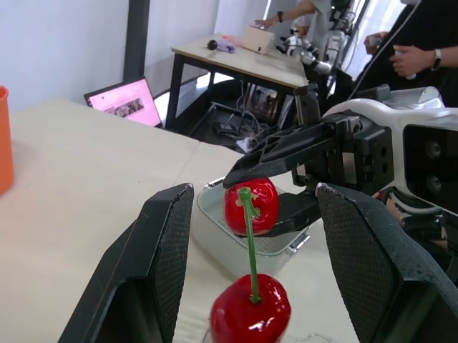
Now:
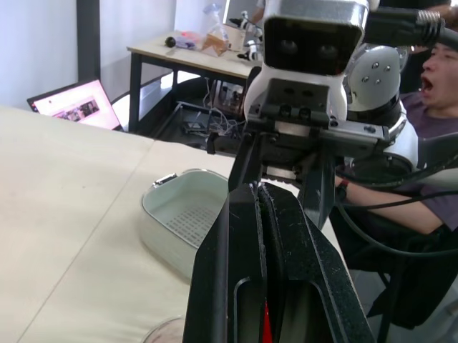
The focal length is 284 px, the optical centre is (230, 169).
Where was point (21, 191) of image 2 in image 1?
[84, 181]
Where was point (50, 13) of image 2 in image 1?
[107, 15]
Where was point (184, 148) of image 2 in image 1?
[228, 151]
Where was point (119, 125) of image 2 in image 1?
[160, 122]
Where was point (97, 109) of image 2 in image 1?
[142, 106]
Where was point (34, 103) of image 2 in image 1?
[89, 99]
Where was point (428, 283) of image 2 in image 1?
out of view
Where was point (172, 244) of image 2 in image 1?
[224, 243]
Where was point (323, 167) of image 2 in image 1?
moved
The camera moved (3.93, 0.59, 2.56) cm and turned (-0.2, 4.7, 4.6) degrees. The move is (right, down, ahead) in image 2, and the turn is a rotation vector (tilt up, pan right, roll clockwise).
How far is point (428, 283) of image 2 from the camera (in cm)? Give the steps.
Same point in image 1: out of view, so can't triangulate
Depth ≈ 83.3 cm
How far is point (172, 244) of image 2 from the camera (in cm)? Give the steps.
Same point in image 1: (224, 243)
Lens distortion: small
Corrected for the turn = (224, 243) rotated by (0.2, -4.7, -4.6) degrees = (207, 243)
Parallax in x = 207 - 172 = 35 px
Pixels from centre = 207 - 230 = -23 px
Depth = (focal length * move right - pixels from centre * move ahead) / parallax = (284 * 3.93 - (-23) * 2.56) / 35 = (1116.12 - (-58.88)) / 35 = 1175 / 35 = 33.6 cm
